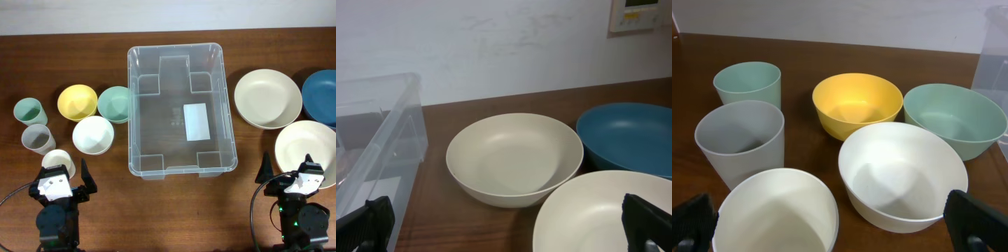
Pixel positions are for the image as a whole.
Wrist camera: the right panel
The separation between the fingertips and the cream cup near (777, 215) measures 118 millimetres.
